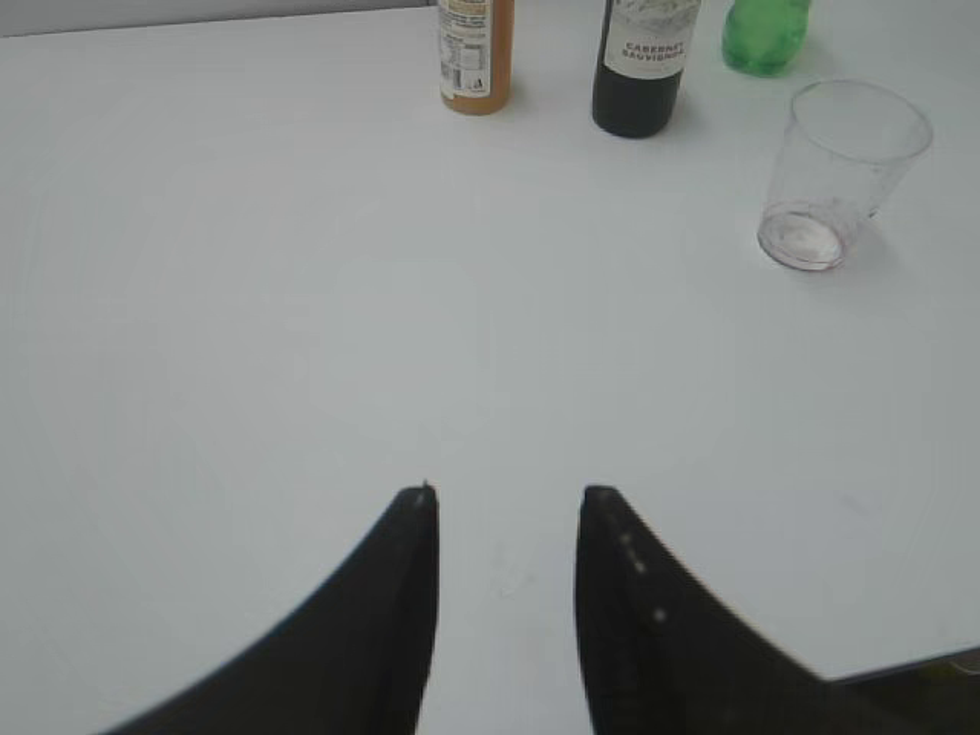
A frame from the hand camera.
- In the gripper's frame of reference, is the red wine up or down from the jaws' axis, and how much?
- 2.8 in up.
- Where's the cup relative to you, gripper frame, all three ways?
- 6.8 in right, 0.8 in up, 11.5 in forward.
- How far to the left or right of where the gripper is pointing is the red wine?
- 3.5 in right.
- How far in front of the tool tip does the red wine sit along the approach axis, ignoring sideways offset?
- 15.9 in.
